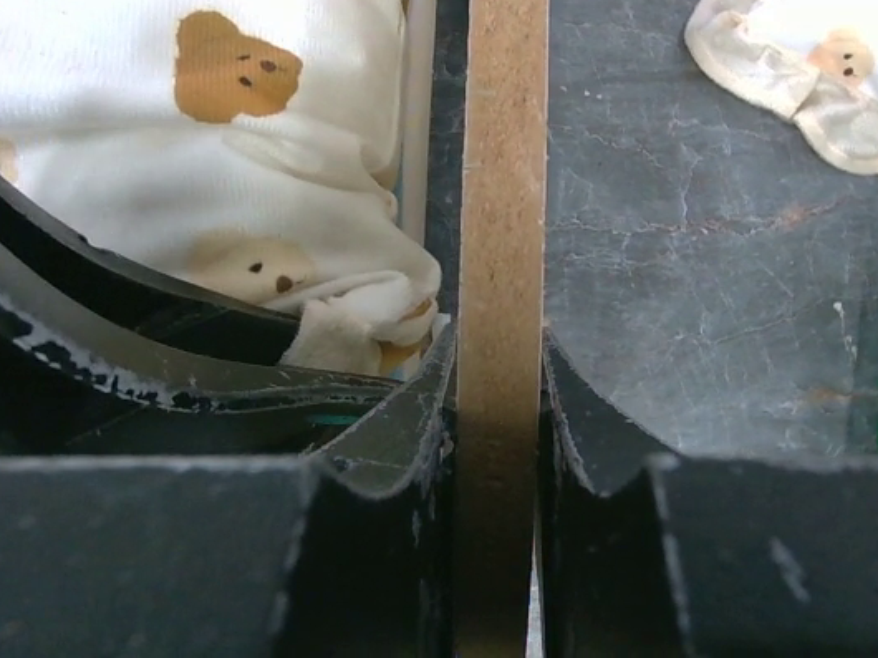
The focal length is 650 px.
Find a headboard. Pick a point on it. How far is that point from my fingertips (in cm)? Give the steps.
Where the fingertips would meet: at (495, 340), depth ≈ 14.9 cm
Headboard: at (506, 111), depth ≈ 9.7 cm
Ahead = object depth − fingertip depth = 9.7 − 14.9 = -5.2 cm
Right of the fingertips ≈ 0.2 cm
Down from the fingertips ≈ -4.1 cm
Total distance = √(ahead² + right² + down²) = √((-5.2)² + 0.2² + (-4.1)²) = 6.6 cm
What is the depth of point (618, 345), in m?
0.353
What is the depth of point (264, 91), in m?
0.170
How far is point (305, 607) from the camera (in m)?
0.035
